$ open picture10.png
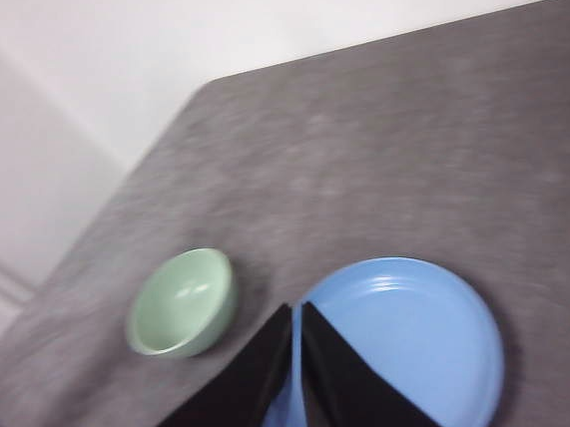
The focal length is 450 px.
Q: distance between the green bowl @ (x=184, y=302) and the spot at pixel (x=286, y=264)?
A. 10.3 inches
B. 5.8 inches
B
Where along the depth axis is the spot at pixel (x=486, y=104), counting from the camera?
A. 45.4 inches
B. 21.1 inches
B
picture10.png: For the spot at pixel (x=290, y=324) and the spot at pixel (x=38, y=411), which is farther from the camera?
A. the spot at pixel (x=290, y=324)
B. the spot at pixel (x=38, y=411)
B
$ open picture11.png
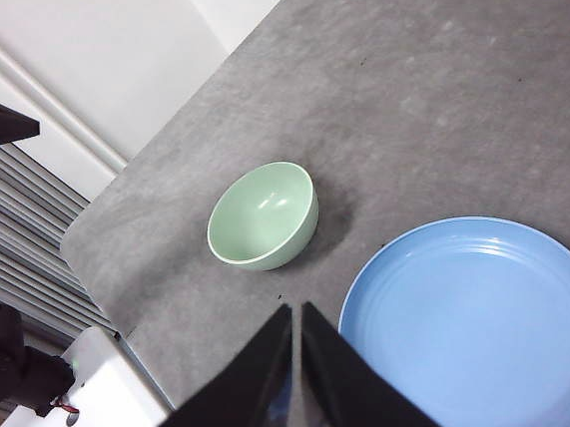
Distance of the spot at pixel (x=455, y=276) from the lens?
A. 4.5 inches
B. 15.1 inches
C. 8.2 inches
B
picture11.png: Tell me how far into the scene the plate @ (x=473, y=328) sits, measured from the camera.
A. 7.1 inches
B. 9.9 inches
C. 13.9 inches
C
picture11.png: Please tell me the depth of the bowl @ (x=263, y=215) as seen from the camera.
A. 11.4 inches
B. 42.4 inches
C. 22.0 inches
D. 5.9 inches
C
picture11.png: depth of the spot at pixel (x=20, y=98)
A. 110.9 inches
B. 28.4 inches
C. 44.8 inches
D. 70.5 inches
C
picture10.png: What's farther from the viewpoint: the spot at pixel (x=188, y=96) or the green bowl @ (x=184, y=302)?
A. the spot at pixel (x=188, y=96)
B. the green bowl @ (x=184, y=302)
A
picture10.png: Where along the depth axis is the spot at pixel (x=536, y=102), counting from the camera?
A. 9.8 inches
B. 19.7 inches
B
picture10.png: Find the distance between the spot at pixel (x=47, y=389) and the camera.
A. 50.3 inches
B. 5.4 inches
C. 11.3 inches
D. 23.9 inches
D
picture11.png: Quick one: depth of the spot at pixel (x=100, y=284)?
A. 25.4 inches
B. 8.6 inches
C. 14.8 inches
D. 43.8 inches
A
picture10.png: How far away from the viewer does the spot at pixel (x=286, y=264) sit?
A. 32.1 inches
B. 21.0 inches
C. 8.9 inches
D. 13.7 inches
B
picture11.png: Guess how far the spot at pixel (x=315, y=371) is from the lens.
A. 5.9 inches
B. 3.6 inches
B
